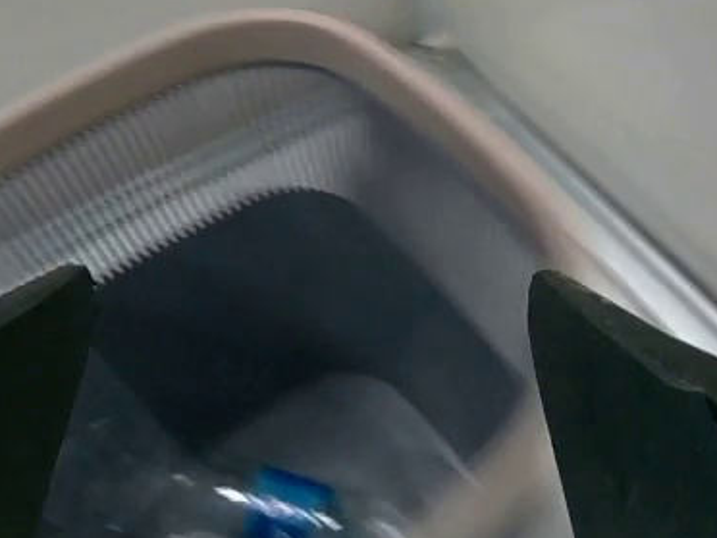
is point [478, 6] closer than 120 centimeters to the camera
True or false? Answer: True
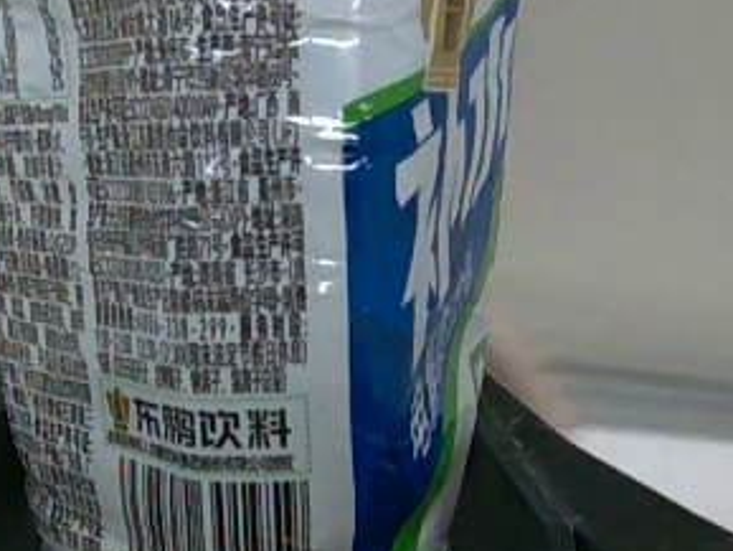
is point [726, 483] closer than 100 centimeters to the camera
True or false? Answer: True
